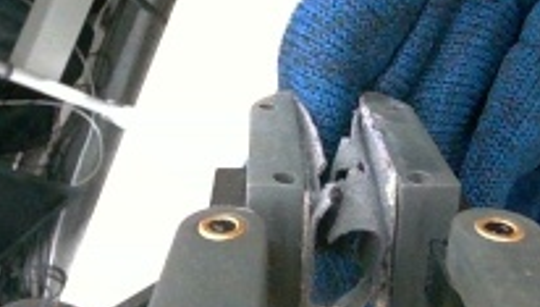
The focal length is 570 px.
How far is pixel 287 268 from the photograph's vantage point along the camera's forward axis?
0.269 feet

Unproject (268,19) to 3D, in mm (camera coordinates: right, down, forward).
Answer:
(-1, -92, 384)

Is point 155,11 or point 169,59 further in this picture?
point 155,11

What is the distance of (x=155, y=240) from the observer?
0.401 meters

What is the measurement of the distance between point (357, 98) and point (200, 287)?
60 millimetres

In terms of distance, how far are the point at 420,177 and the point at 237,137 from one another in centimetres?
29.3

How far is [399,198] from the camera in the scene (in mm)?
78

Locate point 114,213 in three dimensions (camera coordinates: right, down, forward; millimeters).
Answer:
(-122, 46, 451)

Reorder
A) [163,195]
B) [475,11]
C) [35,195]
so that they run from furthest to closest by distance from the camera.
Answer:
[35,195] → [163,195] → [475,11]

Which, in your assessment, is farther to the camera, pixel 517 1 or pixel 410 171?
pixel 517 1

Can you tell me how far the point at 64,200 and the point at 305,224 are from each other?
1.913 meters

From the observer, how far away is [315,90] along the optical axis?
109 millimetres

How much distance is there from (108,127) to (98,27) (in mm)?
431

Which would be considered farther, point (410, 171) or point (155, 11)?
point (155, 11)

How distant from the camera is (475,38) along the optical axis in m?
0.107

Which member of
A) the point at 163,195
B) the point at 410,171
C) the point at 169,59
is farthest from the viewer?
the point at 169,59

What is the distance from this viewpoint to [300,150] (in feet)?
0.291

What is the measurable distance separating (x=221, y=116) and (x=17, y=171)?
1546 millimetres

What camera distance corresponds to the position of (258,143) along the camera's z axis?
9.2cm

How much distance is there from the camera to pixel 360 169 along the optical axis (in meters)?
0.097

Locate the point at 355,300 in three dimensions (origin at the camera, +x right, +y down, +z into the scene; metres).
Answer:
(0.013, 0.023, 0.090)

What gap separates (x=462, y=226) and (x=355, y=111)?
42mm

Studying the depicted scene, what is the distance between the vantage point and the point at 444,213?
0.257ft
